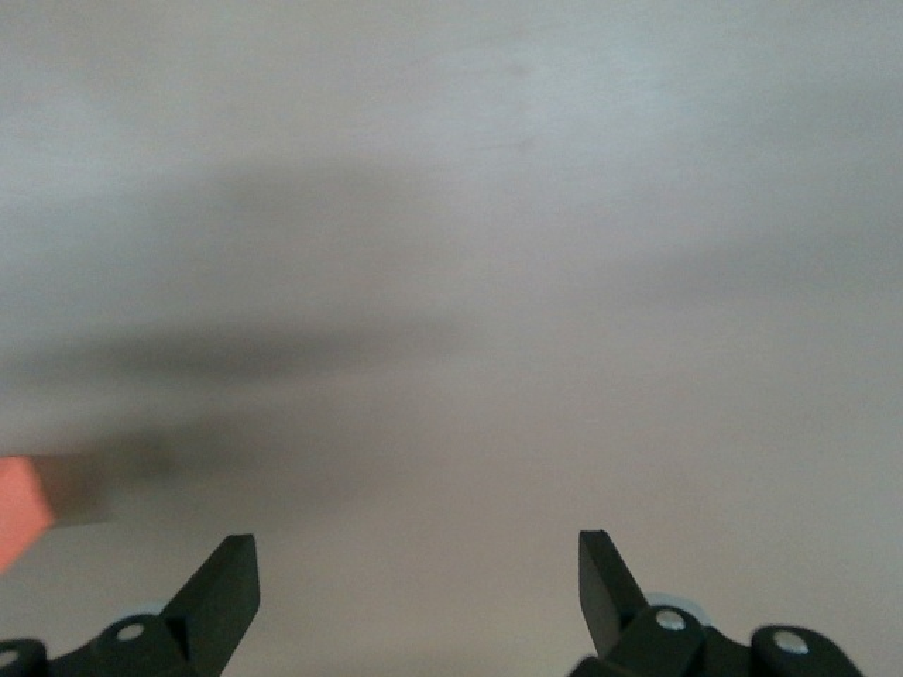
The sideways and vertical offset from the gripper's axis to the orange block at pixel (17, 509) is 32.5 centimeters left and 10.0 centimeters down.
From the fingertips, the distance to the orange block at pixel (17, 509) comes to 42.1 centimeters.
